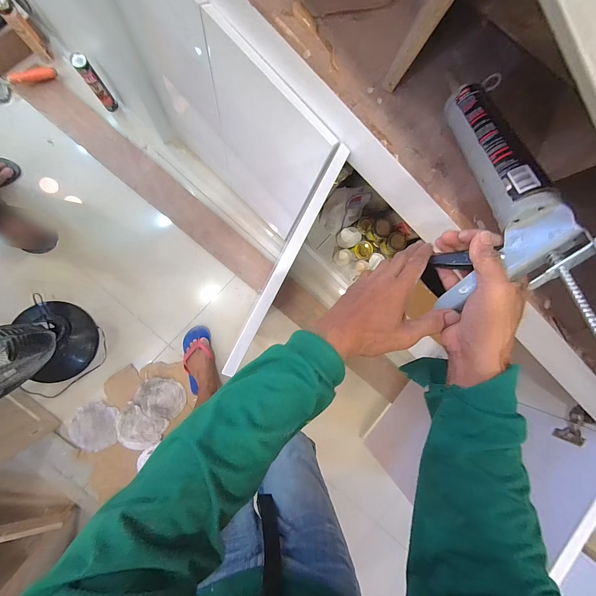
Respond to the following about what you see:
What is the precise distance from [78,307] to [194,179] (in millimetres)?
651

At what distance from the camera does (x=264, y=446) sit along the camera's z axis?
0.815ft

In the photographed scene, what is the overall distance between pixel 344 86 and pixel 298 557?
0.759m

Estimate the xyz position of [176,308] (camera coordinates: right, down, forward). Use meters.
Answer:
(-0.504, 0.045, 1.173)

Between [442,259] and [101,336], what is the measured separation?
1193 mm

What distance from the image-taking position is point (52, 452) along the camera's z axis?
97.3cm

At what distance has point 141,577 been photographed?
0.177m

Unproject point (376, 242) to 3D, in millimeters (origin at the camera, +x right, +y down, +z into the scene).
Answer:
(303, -211, 1087)

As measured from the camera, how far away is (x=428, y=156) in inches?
17.11

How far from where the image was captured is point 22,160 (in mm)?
1200

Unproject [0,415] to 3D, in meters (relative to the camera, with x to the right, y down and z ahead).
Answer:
(-0.855, 0.337, 0.812)

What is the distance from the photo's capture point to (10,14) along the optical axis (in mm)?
881

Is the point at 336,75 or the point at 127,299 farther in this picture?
the point at 127,299

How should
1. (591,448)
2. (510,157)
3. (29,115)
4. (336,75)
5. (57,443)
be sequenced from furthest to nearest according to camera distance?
(29,115) → (57,443) → (591,448) → (336,75) → (510,157)

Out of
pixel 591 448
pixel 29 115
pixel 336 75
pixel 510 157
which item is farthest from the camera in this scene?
pixel 29 115

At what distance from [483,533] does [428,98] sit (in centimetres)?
55.1

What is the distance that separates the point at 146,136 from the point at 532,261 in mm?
1304

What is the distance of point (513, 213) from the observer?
11.01 inches

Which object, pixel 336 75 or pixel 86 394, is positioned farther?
pixel 86 394

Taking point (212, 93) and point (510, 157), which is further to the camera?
point (212, 93)

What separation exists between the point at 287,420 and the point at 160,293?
1099 mm

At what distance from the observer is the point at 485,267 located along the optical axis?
0.280 metres

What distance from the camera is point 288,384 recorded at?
0.266 metres
